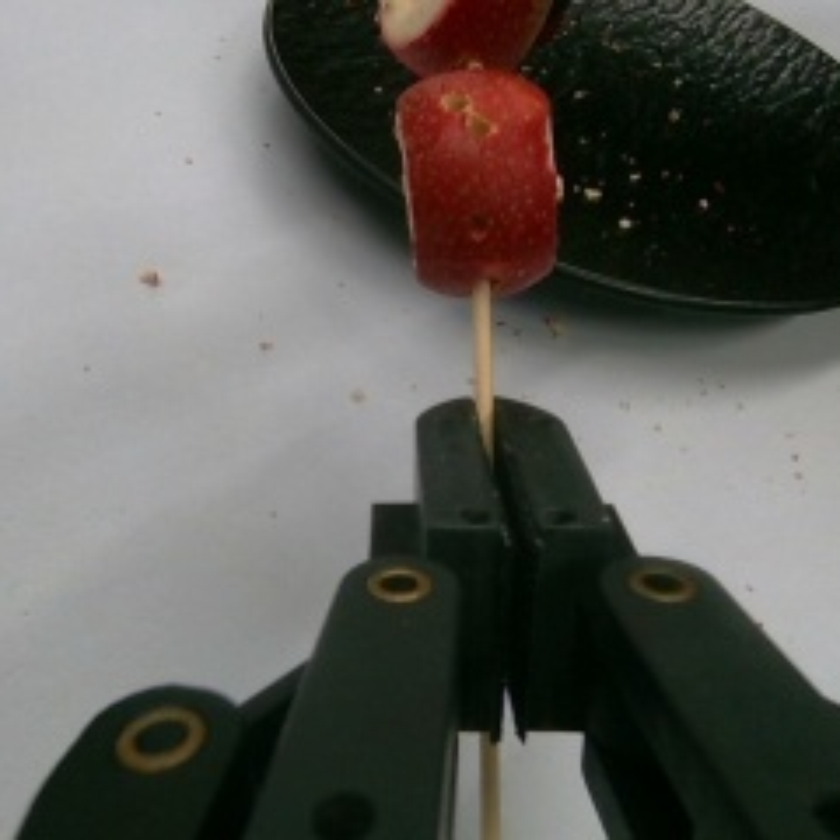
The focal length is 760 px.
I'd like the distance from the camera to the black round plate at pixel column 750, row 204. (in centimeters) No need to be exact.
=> 22
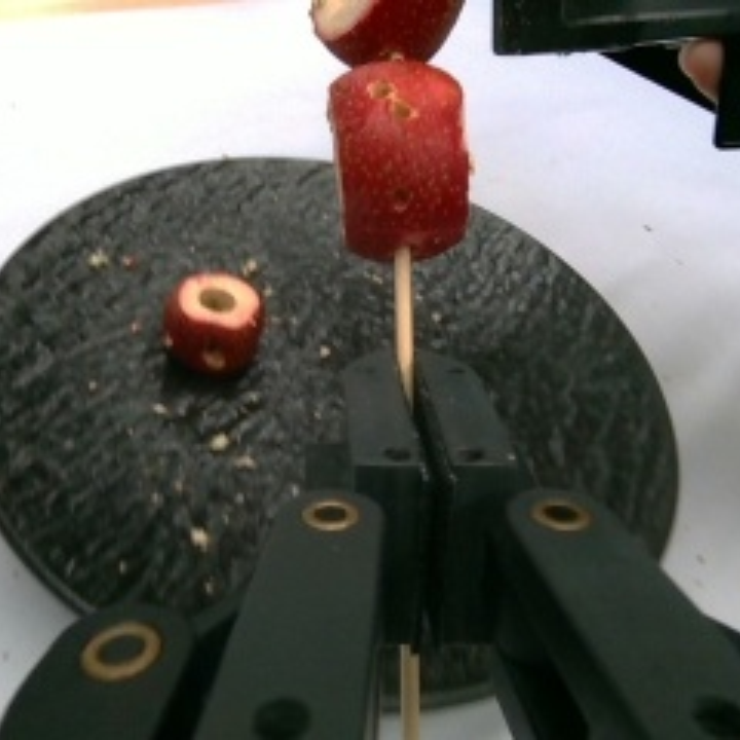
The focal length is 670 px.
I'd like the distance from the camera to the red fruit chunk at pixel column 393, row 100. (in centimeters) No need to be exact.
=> 8
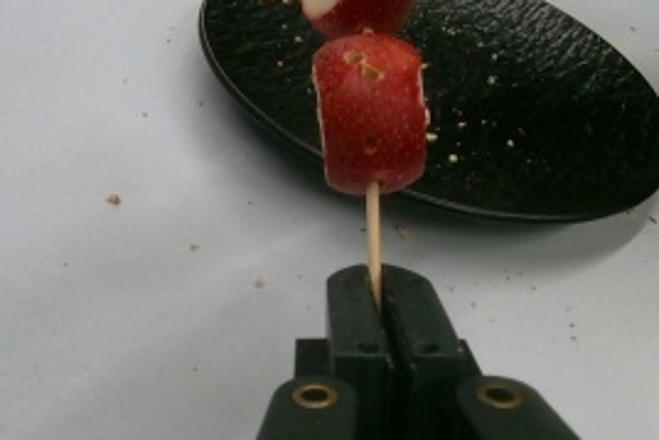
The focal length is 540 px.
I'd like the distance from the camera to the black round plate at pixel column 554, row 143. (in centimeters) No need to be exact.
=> 22
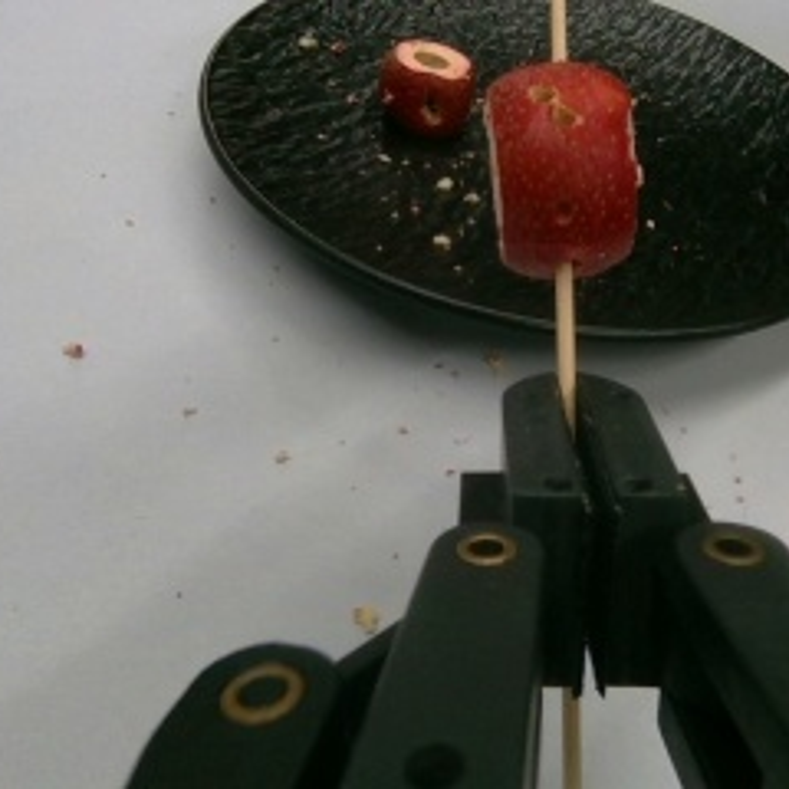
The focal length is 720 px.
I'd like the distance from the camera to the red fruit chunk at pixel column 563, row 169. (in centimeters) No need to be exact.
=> 8
